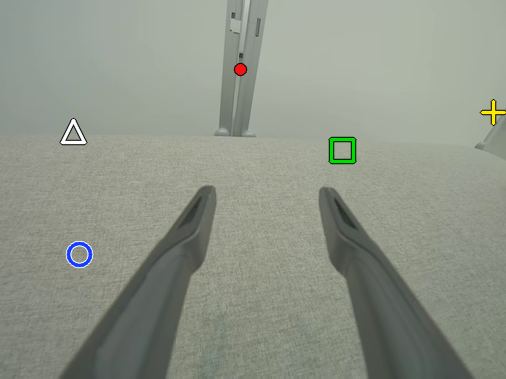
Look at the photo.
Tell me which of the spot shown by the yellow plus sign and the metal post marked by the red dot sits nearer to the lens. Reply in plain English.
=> Depth-wise, of the spot shown by the yellow plus sign and the metal post marked by the red dot, the nearer is the metal post marked by the red dot.
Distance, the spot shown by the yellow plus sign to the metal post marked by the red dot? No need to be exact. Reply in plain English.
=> Measured in 3D, the distance from the spot shown by the yellow plus sign to the metal post marked by the red dot is 94 cm.
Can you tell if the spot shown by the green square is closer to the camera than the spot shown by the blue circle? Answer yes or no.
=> no
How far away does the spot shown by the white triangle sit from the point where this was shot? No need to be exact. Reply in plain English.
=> The spot shown by the white triangle is at a depth of 59 cm.
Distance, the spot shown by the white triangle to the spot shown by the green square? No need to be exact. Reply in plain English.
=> From the spot shown by the white triangle to the spot shown by the green square it is 59 cm.
